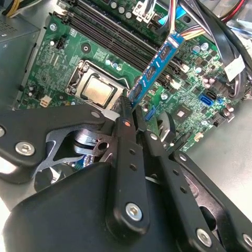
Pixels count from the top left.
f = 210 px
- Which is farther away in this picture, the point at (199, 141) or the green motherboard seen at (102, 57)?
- The point at (199, 141)
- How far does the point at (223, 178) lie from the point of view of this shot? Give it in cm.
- 23.6 centimetres
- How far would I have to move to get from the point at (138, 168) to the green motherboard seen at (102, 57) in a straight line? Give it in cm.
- 19.3 centimetres
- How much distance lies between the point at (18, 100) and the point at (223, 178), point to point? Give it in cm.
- 29.0 centimetres
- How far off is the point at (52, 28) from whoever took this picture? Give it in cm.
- 23.3 centimetres
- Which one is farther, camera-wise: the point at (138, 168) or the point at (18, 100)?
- The point at (18, 100)
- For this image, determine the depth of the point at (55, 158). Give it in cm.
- 10.3 centimetres
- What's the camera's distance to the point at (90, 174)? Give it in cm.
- 8.1 centimetres
